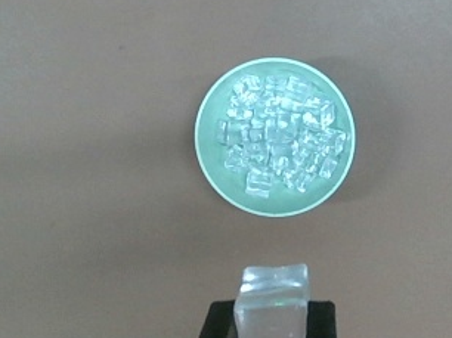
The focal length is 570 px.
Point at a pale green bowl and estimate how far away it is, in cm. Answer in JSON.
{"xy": [284, 202], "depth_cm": 50.5}
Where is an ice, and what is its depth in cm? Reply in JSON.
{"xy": [271, 307], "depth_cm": 14.6}
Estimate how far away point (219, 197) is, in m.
0.541
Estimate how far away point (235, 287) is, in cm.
55.1
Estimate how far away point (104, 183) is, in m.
0.544
